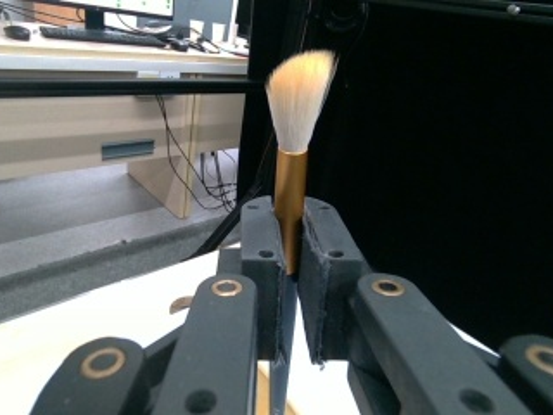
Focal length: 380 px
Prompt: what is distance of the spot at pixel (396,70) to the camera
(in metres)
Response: Approx. 1.215 m.

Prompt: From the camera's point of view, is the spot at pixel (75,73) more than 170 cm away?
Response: No.

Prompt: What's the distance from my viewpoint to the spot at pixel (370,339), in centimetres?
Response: Approx. 6.9 cm.

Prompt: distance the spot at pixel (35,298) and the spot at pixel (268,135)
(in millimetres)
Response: Approx. 1000 mm.

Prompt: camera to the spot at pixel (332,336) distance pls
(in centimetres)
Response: Approx. 8.6 cm.

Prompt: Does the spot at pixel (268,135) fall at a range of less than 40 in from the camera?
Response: No.

